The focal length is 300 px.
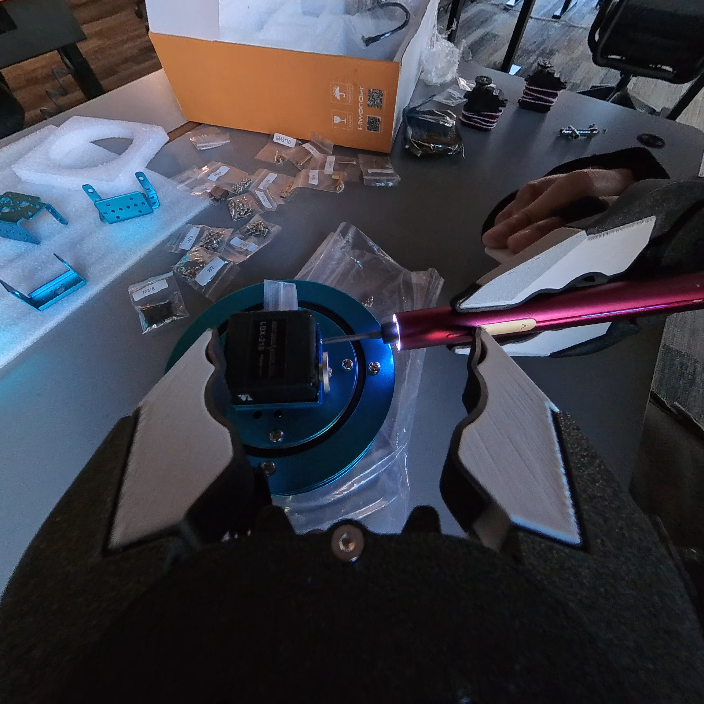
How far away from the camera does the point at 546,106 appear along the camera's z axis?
41.8 cm

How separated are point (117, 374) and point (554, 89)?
62.0 cm

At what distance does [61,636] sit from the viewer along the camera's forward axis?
0.044 m

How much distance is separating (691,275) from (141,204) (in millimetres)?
423

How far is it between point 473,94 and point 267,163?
0.277 m

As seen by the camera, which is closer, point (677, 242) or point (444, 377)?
point (677, 242)

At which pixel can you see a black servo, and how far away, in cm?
(272,362), 12.9 cm

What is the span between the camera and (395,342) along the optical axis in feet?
0.502

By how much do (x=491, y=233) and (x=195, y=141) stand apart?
1.288ft

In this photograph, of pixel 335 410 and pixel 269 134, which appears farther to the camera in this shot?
pixel 269 134

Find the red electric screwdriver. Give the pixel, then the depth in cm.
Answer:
(533, 316), 14.6 cm

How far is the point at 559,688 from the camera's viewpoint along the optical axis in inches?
1.48

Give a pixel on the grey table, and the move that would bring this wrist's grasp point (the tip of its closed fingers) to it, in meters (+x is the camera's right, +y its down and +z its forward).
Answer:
(476, 198), offset (0.142, -0.161, 0.184)

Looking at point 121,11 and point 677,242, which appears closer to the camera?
point 677,242

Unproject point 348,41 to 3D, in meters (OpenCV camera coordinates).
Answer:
(-0.005, -0.417, 0.396)

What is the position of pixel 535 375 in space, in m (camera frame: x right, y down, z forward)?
(0.148, 0.019, 0.238)

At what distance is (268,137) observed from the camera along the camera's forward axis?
1.272ft

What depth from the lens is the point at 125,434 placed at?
3.00 inches

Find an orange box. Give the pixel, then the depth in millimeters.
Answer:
(274, 84), 337 millimeters

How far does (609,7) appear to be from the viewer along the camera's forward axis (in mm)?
1420

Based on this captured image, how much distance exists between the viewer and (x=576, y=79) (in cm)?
213.8
